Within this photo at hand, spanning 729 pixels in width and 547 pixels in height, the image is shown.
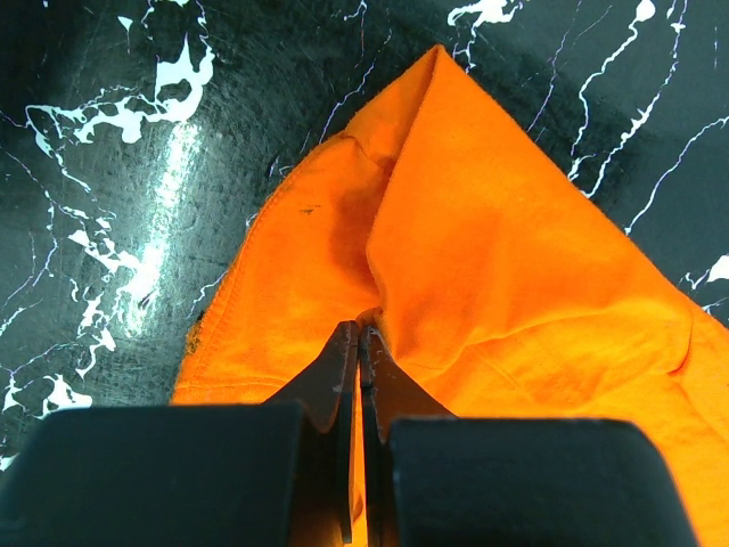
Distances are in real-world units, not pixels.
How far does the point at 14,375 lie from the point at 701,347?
0.298m

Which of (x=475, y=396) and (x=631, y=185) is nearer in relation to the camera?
(x=631, y=185)

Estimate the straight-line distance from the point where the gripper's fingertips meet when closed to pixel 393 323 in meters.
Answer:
0.022

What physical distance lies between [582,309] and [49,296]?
208mm

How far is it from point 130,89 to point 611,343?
0.216 meters

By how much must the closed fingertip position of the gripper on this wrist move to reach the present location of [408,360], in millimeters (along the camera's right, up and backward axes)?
(18, -13, -22)

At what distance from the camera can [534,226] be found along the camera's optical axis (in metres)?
0.168

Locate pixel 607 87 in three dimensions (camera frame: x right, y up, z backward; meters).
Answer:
(0.090, 0.071, -0.163)

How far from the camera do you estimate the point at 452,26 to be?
0.149 m

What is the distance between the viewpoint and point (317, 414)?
7.5 centimetres

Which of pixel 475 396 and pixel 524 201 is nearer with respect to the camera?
pixel 524 201

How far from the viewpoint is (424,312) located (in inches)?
6.67

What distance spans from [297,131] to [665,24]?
137mm

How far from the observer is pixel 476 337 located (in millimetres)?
173

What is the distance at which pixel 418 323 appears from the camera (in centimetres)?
16.9

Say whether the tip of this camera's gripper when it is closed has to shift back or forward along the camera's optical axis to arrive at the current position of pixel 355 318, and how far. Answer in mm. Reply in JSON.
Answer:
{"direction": "forward", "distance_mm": 36}

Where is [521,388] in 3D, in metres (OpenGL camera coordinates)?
(0.073, -0.052, -0.210)

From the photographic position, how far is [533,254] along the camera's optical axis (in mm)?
172

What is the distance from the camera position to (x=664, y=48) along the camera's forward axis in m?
0.161

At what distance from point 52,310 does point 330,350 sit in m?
0.124

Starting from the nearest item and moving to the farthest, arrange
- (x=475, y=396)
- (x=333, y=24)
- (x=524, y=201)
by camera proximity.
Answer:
(x=333, y=24)
(x=524, y=201)
(x=475, y=396)

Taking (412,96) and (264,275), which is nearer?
(412,96)

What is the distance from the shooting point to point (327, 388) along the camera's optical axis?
90 mm

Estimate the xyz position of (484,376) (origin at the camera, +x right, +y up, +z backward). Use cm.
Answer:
(5.4, -4.5, -20.4)

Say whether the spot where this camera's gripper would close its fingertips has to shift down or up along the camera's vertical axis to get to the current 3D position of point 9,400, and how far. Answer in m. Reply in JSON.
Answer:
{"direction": "down", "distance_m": 0.032}

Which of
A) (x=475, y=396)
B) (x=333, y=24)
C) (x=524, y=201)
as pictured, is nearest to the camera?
(x=333, y=24)

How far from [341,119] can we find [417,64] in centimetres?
3.1
